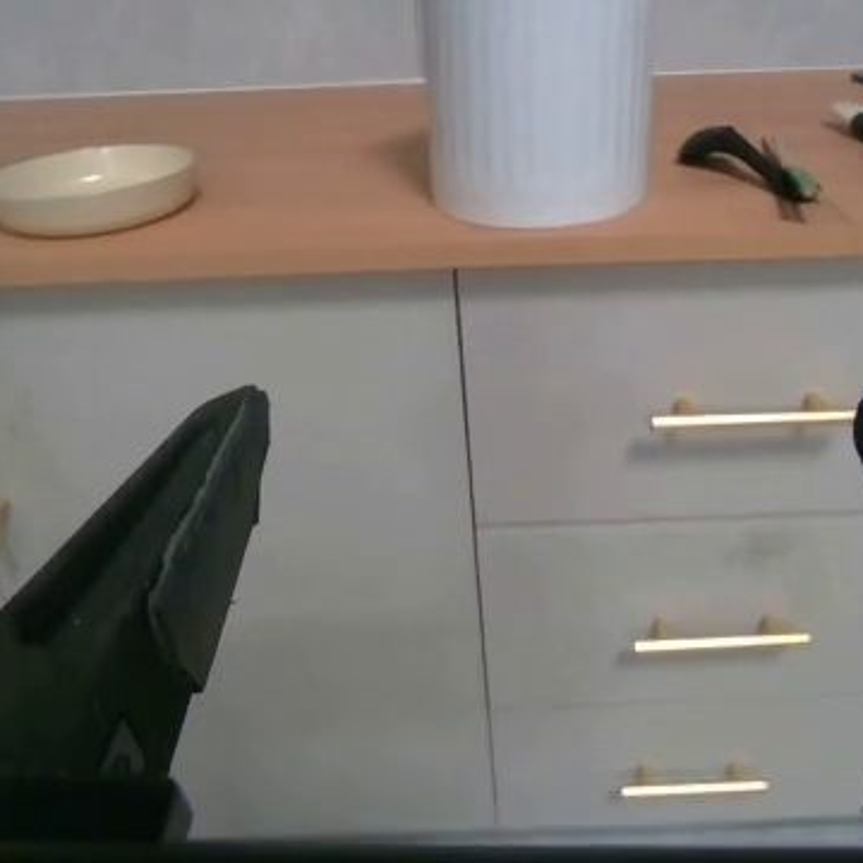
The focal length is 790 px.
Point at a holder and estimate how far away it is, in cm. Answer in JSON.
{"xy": [538, 109], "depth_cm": 43.8}
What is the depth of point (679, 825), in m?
0.86
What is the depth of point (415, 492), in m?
0.58
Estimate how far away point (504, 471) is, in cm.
57.5
